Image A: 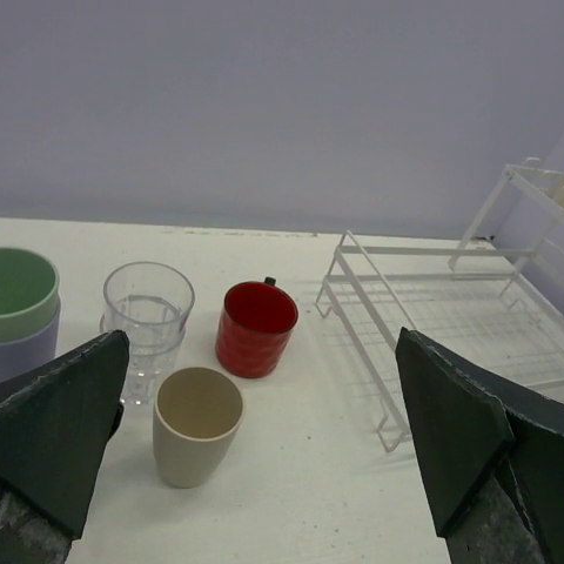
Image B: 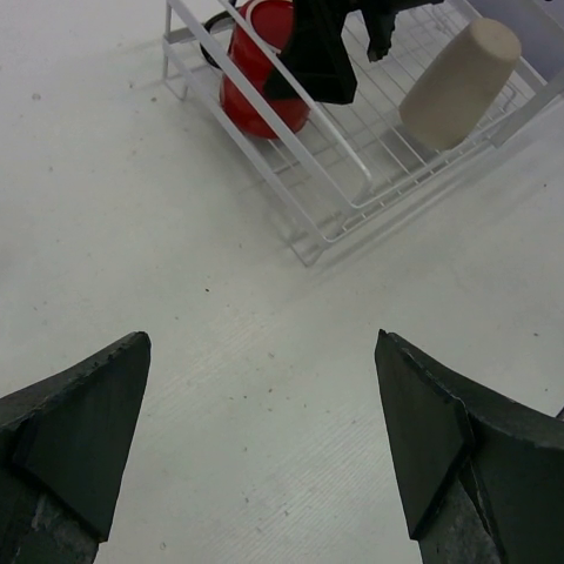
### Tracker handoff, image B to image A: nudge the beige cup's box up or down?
down

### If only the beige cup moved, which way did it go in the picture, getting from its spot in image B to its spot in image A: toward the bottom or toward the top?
toward the bottom

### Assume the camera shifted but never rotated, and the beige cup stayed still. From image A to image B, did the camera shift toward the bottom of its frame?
yes

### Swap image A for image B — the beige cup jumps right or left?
right

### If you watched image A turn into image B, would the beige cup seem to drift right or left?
right

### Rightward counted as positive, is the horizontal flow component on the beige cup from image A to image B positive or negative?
positive

